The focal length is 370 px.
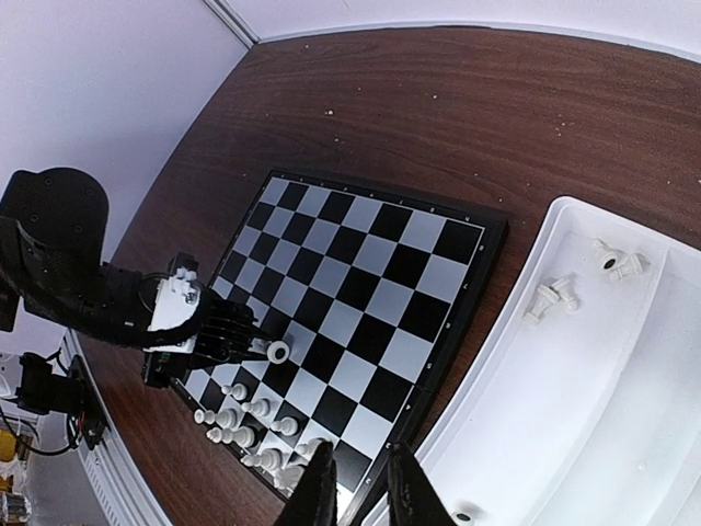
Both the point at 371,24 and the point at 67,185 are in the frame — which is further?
the point at 371,24

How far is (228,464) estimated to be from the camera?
315 mm

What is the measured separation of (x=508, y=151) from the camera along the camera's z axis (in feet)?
1.000

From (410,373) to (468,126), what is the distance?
0.236 metres

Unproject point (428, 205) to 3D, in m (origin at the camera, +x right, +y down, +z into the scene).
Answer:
(0.060, -0.045, 0.304)

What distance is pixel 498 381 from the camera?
0.772ft

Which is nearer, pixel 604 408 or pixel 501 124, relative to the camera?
pixel 604 408

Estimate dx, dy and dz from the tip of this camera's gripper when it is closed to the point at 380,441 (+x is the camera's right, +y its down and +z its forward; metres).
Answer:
(0.016, 0.076, 0.154)

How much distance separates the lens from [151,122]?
618 mm

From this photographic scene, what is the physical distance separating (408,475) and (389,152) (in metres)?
0.337

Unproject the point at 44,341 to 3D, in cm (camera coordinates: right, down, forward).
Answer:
(-66.2, 17.3, 58.3)

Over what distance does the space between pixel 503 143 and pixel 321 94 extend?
26.9 cm

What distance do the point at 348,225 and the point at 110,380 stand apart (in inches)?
17.90

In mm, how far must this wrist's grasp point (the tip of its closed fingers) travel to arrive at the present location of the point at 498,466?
174

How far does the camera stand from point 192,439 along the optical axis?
0.347 meters

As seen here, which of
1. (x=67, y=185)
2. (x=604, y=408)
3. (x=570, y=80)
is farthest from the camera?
(x=570, y=80)

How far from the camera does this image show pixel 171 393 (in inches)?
15.27

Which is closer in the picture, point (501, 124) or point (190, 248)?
point (501, 124)

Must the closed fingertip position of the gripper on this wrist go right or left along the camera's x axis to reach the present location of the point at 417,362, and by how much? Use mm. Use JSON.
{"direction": "right", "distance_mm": 42}

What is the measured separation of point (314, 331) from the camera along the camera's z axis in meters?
0.308

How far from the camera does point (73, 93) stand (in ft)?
1.586

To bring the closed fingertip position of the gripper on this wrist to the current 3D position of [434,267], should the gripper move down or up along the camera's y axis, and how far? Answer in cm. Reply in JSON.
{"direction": "up", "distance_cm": 4.8}

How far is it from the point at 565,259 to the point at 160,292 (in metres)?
0.282

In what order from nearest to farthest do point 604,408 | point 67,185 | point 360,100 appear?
point 67,185 < point 604,408 < point 360,100

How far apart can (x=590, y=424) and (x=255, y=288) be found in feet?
1.031

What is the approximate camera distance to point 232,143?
0.532 m

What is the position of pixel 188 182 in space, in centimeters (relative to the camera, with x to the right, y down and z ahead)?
(-27.2, -12.6, 55.4)
